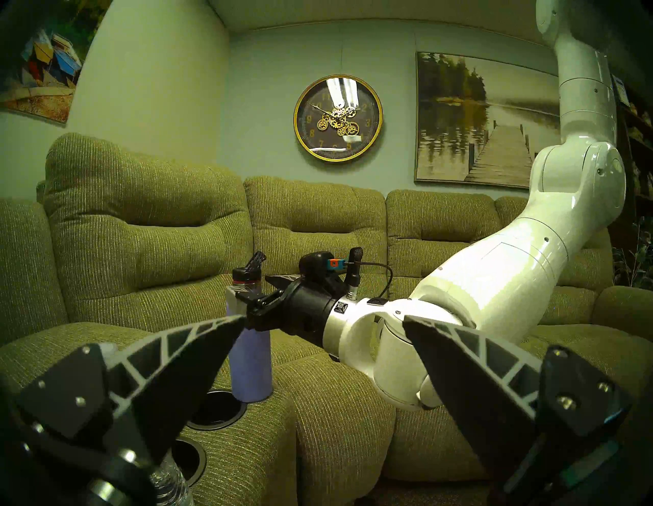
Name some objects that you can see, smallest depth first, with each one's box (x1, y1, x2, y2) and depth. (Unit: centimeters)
- green sofa: [0, 134, 653, 506], 60.7 cm
- lake dock painting: [415, 52, 560, 188], 143.7 cm
- round wall clock: [294, 75, 383, 162], 161.4 cm

